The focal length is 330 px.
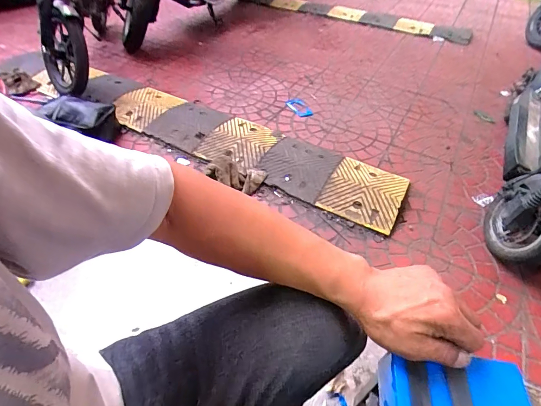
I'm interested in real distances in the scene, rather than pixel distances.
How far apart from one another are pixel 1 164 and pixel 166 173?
131mm

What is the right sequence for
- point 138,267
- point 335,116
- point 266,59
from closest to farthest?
1. point 138,267
2. point 335,116
3. point 266,59

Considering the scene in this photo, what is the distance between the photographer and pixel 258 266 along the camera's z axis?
36.1cm

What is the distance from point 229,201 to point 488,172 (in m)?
1.29

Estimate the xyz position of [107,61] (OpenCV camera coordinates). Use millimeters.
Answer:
(-926, -802, 1885)

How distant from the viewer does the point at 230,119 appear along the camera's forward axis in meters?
1.40

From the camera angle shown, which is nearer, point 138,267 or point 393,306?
point 393,306

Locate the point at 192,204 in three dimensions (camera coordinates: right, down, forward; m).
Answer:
(-0.079, 0.002, 0.338)

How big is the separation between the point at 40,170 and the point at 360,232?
0.92 m

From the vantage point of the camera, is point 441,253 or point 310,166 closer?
point 441,253

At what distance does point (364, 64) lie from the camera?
1928 mm

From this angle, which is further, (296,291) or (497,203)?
(497,203)

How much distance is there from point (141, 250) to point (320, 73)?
1481mm

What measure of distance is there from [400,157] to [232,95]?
0.86 m

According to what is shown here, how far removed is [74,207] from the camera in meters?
0.25

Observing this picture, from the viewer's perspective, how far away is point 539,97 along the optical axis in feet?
4.20

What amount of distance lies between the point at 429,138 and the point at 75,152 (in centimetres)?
146.7

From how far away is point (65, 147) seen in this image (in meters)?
0.26

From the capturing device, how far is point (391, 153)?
4.380 feet

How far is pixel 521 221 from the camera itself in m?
0.90

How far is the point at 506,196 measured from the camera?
0.94m

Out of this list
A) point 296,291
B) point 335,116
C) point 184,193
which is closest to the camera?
point 184,193

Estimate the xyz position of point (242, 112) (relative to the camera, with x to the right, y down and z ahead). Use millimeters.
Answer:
(-126, -411, 1512)
